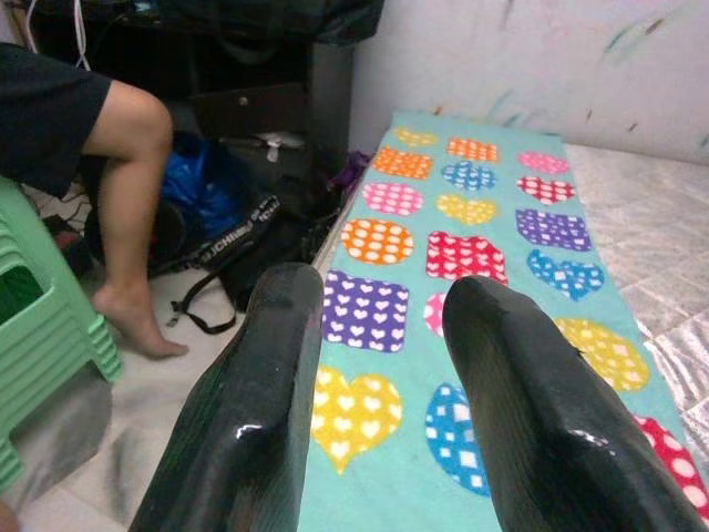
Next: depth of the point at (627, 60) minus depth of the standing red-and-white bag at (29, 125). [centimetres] No standing red-and-white bag in view, so I can't say.
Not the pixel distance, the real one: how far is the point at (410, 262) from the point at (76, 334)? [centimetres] Somewhere around 69.4 cm.
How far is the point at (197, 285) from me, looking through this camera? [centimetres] 122.9 cm or so.
